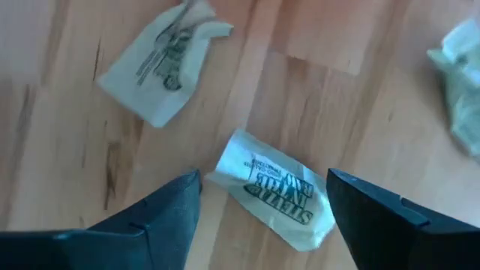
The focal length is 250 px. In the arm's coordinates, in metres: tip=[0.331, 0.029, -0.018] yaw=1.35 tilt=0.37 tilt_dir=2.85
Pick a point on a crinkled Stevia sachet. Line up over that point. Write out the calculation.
Crinkled Stevia sachet: at (274, 187)
Spot straight below the gripper: (267, 177)
Offset right in the image ≈ 0.002 m
Offset up in the image ≈ -0.004 m
Image right, in the arm's axes = (cos(yaw), sin(yaw)) = (cos(1.35), sin(1.35)) = (0.219, 0.976)
Image up, in the arm's axes = (-sin(yaw), cos(yaw)) = (-0.976, 0.219)
Move = offset right · image right + offset up · image up = 0.002 · (0.219, 0.976) + (-0.004) · (-0.976, 0.219) = (0.004, 0.001) m
New position = tip + move = (0.331, 0.029) + (0.004, 0.001) = (0.335, 0.030) m
Length of the move = √(0.004² + 0.001²) = 0.004 m
Lined up to begin with (within 0.02 m)? 0.004 < 0.02, so yes
